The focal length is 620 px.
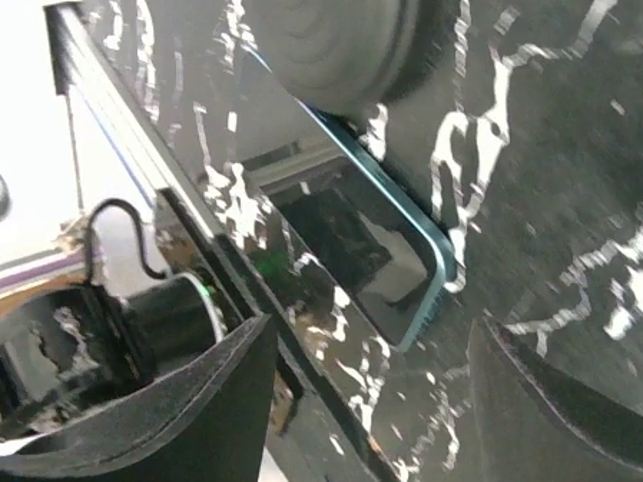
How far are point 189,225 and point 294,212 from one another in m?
0.166

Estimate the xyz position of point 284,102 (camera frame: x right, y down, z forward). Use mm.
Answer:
(-16, -64, 290)

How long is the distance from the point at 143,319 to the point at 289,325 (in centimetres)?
10.5

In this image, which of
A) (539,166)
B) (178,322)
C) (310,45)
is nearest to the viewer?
(539,166)

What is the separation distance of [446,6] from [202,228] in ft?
0.942

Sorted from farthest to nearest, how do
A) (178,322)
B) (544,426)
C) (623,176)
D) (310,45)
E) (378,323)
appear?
(178,322), (378,323), (310,45), (623,176), (544,426)

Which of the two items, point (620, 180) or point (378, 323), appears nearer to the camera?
point (620, 180)

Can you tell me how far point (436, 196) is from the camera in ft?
0.756

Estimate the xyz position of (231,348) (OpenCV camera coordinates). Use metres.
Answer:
(-0.017, 0.021, 0.122)

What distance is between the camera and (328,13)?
21.7 cm

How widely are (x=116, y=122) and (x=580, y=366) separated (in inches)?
17.69

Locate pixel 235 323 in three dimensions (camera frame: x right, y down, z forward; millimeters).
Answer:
(-58, 57, 430)

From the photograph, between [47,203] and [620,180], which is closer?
[620,180]

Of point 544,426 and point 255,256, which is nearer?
point 544,426

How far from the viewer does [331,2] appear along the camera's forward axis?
21.4 cm

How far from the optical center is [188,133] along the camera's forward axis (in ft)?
1.349

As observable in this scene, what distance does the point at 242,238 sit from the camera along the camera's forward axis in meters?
0.392

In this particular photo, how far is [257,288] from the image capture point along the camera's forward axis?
0.401m

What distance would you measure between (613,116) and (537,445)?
0.359 ft

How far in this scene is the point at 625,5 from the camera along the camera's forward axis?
148mm

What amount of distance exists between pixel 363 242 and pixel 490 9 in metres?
0.117

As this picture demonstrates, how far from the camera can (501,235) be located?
0.208 metres

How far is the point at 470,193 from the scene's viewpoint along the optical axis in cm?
21.5
